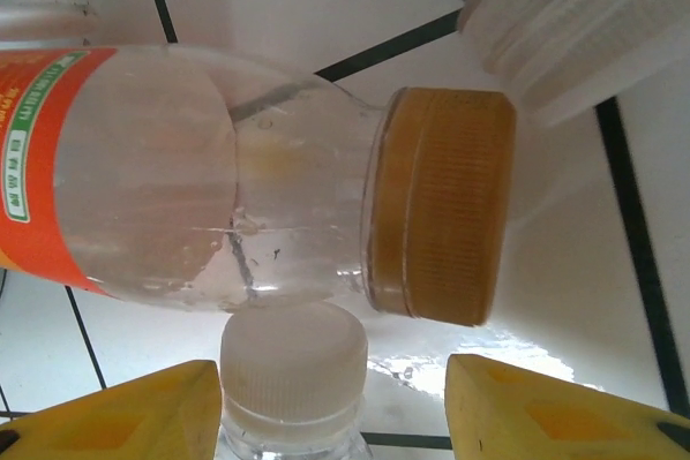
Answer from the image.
The bottle at <188, 178>, left or right of the fingertips, and how much?
Answer:
Left 24 mm
How should I move — left/right, up/down — so the gripper aims at the red label at <12, 97>?
Answer:
Left 61 mm; up 53 mm
gripper pushed 30 mm where it points... still short of the red label at <12, 97>?
Answer:
No
